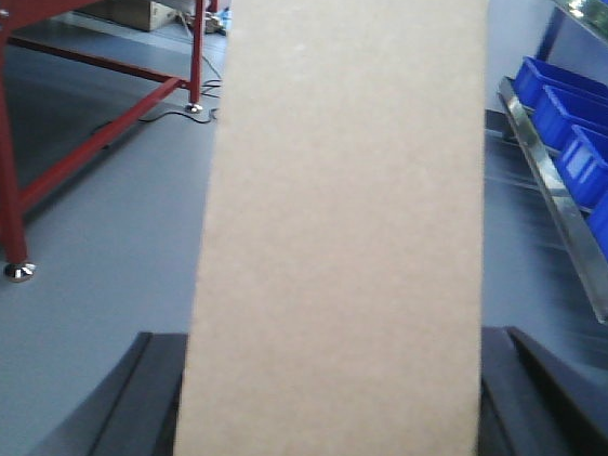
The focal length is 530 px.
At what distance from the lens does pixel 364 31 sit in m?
0.09

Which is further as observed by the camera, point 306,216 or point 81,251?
point 81,251

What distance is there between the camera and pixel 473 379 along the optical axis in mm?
82

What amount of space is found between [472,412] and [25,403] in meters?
1.36

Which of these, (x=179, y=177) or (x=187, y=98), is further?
(x=187, y=98)

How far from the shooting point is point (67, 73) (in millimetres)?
2644

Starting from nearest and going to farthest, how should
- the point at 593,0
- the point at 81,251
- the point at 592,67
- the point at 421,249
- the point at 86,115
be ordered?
the point at 421,249 → the point at 81,251 → the point at 593,0 → the point at 86,115 → the point at 592,67

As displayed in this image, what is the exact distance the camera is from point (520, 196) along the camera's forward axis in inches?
94.48

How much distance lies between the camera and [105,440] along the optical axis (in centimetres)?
7.5

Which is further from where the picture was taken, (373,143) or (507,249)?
(507,249)

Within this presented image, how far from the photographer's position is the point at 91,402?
8.9 cm

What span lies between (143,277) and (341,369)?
1.60m

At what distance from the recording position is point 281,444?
0.259 ft

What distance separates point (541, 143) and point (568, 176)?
0.29 meters

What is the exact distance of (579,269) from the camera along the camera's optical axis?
146.1 centimetres

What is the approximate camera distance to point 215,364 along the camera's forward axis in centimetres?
8.1

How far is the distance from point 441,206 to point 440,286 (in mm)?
13

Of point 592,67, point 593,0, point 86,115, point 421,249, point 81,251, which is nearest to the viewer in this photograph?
point 421,249

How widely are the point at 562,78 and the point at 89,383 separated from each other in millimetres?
2304

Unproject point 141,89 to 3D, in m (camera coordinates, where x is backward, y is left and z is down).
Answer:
(-2.624, 0.793, -0.677)

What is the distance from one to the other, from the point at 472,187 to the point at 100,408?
67 millimetres

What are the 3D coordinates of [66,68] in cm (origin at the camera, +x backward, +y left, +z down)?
(-269.0, 117.8, -79.2)

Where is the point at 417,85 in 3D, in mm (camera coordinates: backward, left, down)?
(-89, -19, -24)
